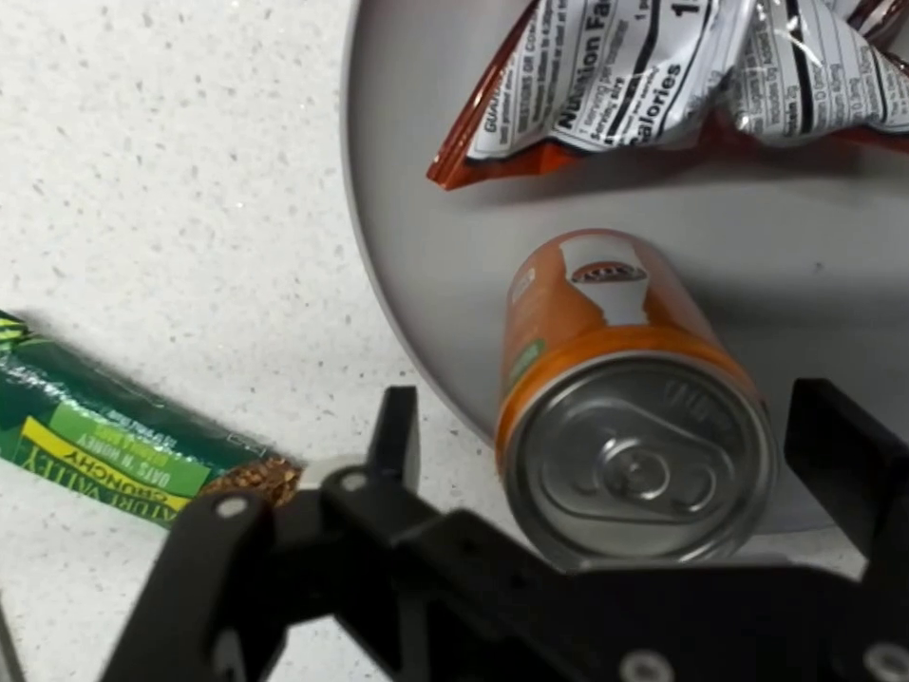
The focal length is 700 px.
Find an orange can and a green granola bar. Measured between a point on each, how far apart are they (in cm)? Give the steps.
Orange can: at (630, 406), depth ≈ 13.6 cm
Green granola bar: at (87, 426), depth ≈ 23.1 cm
Offset across the image ≈ 15.9 cm
Depth offset = 23.1 − 13.6 = 9.5 cm
Total distance = √(offset across the image² + depth offset²) = √(15.9² + 9.5²) = 18.5 cm
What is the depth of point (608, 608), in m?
0.08
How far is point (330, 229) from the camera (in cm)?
23.0
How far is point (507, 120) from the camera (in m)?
0.17
